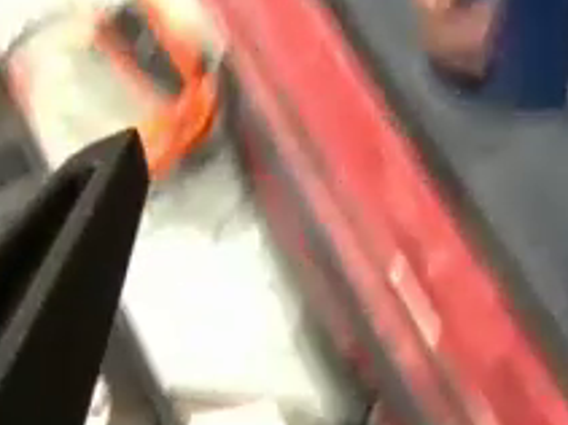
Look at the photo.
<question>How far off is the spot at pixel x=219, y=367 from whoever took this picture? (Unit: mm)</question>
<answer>1302 millimetres</answer>
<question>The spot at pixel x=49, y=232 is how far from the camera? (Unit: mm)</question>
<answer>108 millimetres</answer>
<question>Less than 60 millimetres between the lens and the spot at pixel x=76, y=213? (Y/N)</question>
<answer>N</answer>
